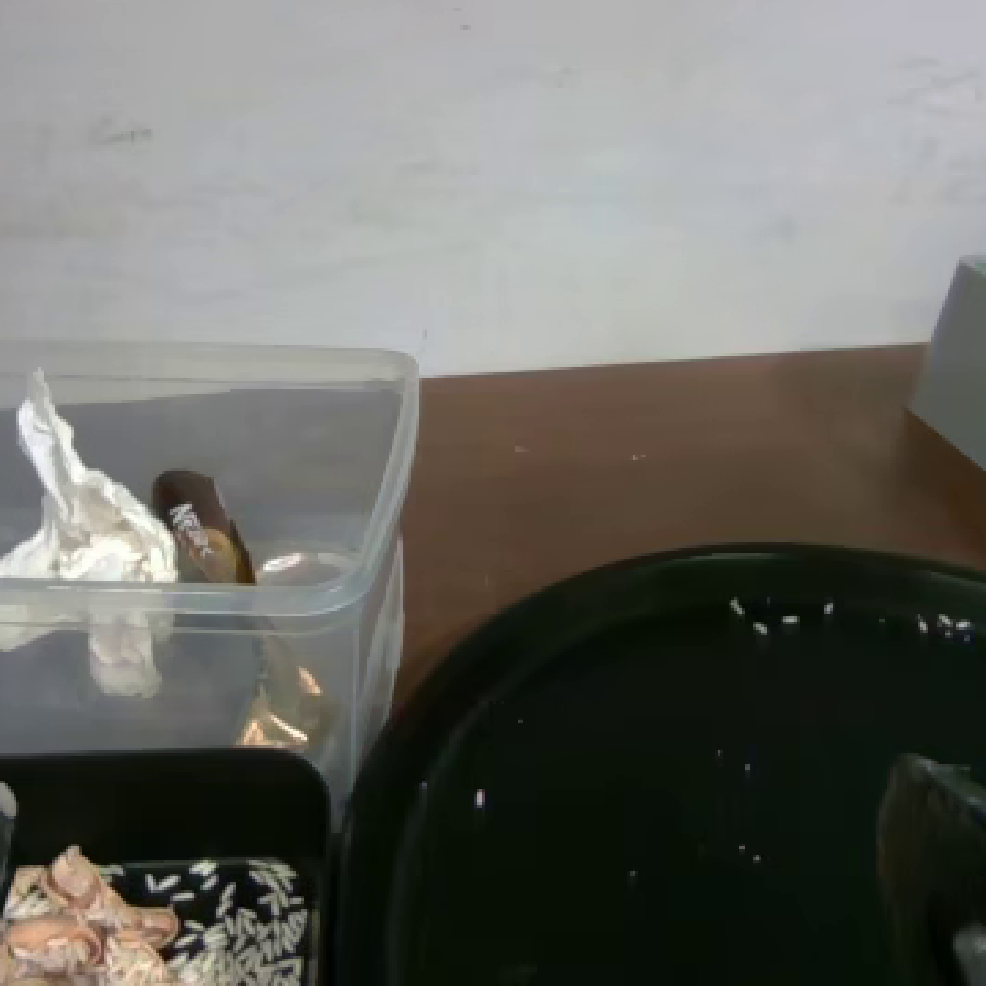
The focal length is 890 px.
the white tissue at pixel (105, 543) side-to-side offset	left by 13.6 centimeters
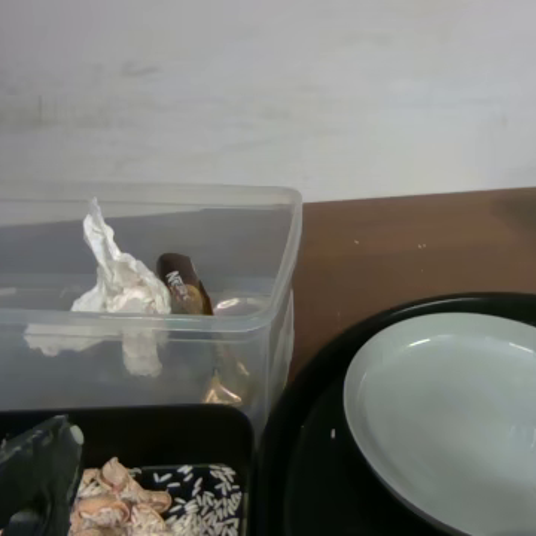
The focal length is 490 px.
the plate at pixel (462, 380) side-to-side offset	right by 10.2 centimeters
